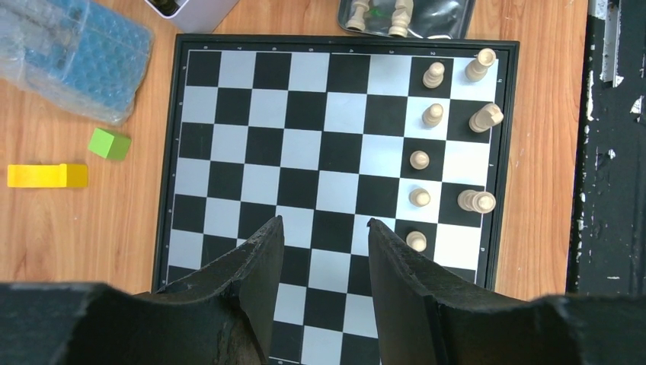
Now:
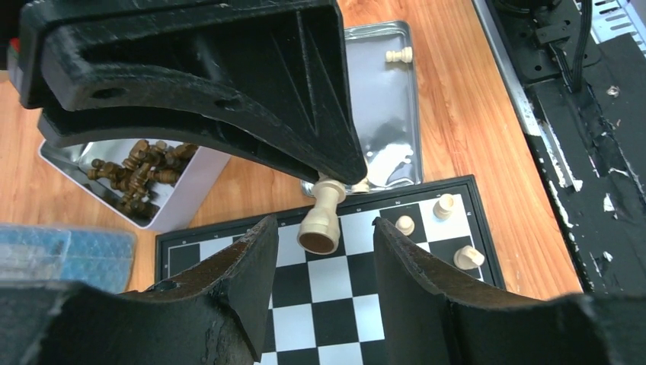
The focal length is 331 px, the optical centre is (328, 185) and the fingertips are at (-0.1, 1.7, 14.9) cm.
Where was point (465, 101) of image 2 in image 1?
out of view
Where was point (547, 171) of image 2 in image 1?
[593, 60]
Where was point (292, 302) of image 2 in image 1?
[303, 127]
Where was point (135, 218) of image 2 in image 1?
[158, 8]
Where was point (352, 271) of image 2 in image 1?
[369, 110]
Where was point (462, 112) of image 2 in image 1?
out of view
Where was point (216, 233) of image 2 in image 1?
[240, 44]
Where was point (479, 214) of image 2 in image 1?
[509, 84]
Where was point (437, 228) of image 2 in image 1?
[463, 89]
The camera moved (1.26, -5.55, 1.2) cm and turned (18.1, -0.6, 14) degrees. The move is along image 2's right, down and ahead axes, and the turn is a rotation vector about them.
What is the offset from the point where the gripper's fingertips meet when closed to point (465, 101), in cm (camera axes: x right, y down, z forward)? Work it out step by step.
In image 1: out of view, so can't triangulate
Depth by eye ≈ 32.8 cm
Right of the camera = (x − centre x) × depth ÷ focal length = (465 − 328) × 32.8 ÷ 331 = 13.6 cm
Down from the camera = (y − centre y) × depth ÷ focal length = (101 − 185) × 32.8 ÷ 331 = -8.3 cm
From the fingertips = (right, down, depth) − fingertips = (13.6, -8.3, 32.8) − (-0.1, 1.7, 14.9) = (13.7, -10.0, 17.9) cm
Between the fingers? no
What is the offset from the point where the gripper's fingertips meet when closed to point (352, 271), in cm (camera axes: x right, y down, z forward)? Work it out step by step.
In image 1: (369, 110)
Lens distortion: small
Without the rotation = (369, 110) rotated by (-18.1, 0.6, -14) degrees = (365, 207)
Parallax in y = 207 − 271 = -64 px
Pixels from centre = 207 − 185 = 22 px
Depth = (focal length × move down − pixels from centre × move ahead) ÷ parallax = (331 × (-5.55) − 22 × 1.2) ÷ (-64) = (-1837.05 − 26.4) ÷ (-64) = -1863.45 ÷ (-64) = 29.1 cm
Right of the camera = (x − centre x) × depth ÷ focal length = (352 − 328) × 29.1 ÷ 331 = 2.1 cm
Down from the camera = (y − centre y) × depth ÷ focal length = (271 − 185) × 29.1 ÷ 331 = 7.6 cm
From the fingertips = (right, down, depth) − fingertips = (2.1, 7.6, 29.1) − (-0.1, 1.7, 14.9) = (2.2, 5.9, 14.2) cm
Between the fingers? no
